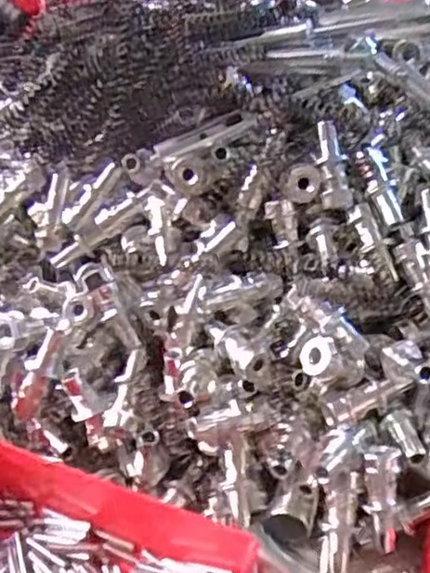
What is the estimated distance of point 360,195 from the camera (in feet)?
1.28

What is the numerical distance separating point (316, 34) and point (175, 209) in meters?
0.15

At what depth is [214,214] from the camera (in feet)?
1.35

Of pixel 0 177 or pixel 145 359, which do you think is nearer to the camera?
pixel 145 359

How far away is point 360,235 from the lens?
1.264ft

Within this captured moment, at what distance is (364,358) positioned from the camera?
0.38 m

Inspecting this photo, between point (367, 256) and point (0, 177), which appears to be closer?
point (367, 256)

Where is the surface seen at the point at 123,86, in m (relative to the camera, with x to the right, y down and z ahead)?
(-0.057, -0.127, 0.423)

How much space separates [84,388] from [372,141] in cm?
22.6

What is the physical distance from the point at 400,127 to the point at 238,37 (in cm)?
12.2

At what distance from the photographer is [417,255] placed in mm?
381

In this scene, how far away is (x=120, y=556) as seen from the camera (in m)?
0.38

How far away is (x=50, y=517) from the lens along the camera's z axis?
15.45 inches

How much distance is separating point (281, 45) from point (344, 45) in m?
0.04

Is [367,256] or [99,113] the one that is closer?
[367,256]

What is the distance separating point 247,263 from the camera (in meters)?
0.40

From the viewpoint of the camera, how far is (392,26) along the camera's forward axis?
0.44 metres

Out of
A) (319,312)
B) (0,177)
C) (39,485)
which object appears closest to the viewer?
(319,312)

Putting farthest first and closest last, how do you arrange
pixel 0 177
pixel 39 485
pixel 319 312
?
pixel 0 177
pixel 39 485
pixel 319 312

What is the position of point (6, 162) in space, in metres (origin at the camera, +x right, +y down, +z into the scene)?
(-0.153, -0.092, 0.501)

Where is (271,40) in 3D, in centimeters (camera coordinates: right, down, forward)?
(3.8, -16.3, 43.2)

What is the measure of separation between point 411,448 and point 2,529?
232mm

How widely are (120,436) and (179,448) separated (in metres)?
0.04
